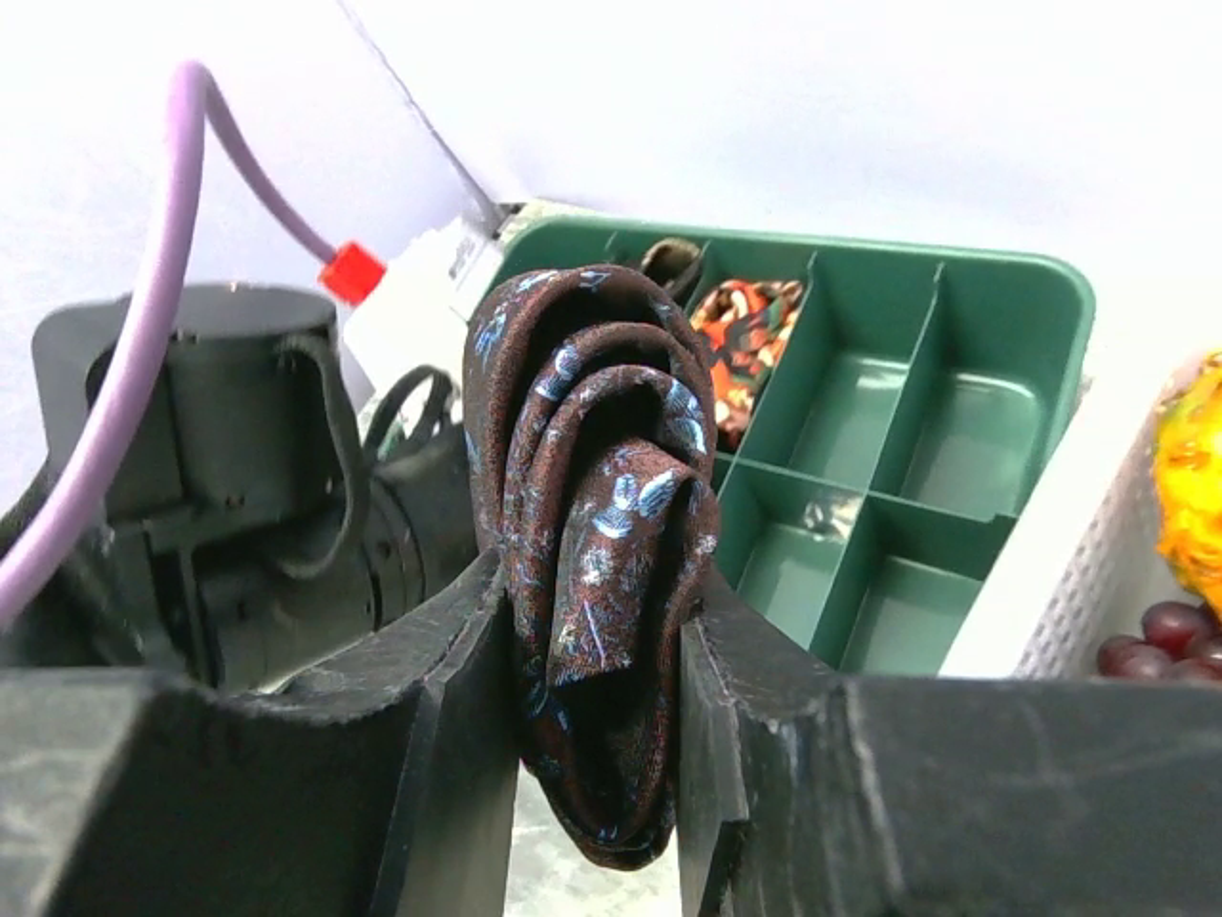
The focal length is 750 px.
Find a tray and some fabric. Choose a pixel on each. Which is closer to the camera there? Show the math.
Tray: pixel (913, 409), depth ~ 35.4 cm
Fabric: pixel (587, 392), depth ~ 9.9 cm
Depths: 9.9 < 35.4
Closer: fabric
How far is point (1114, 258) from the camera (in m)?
0.340
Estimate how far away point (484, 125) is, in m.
0.541
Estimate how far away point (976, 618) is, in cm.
23.4
